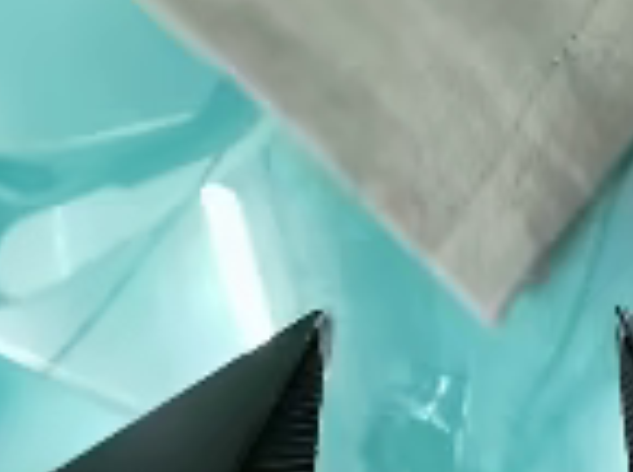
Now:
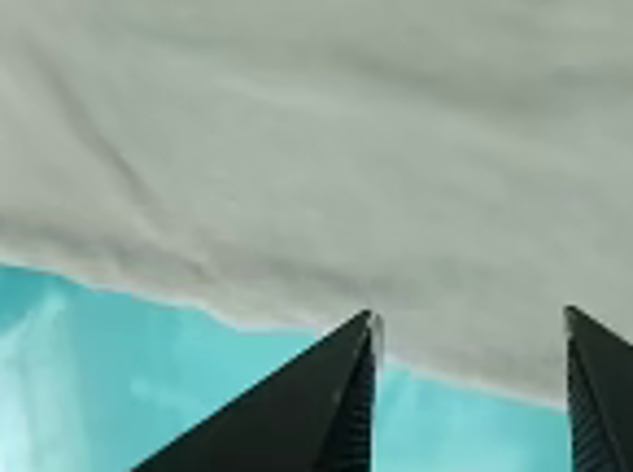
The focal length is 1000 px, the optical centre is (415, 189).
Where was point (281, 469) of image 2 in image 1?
on the gripper
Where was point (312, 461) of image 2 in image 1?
on the gripper
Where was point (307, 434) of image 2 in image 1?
on the gripper
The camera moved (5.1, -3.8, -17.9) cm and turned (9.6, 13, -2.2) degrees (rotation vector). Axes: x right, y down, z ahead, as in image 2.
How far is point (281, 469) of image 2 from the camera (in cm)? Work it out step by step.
Same point in image 1: it moves with the camera, so can't triangulate
Depth by eye ≈ 11.3 cm
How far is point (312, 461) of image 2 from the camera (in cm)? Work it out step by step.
Same point in image 1: it moves with the camera, so can't triangulate
Depth by eye ≈ 12.3 cm
